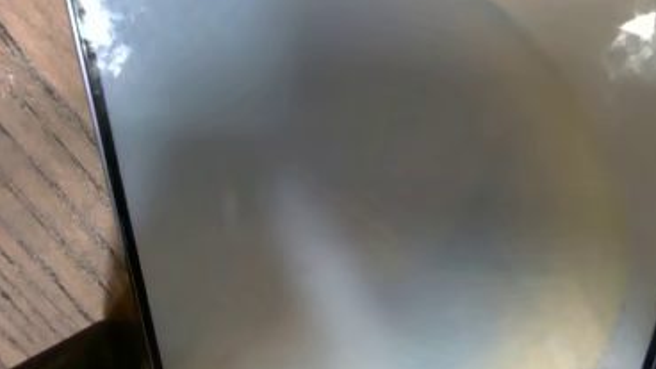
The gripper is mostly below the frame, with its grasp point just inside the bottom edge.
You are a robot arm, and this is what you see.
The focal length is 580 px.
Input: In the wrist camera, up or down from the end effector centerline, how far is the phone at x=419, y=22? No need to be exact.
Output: up 2 inches
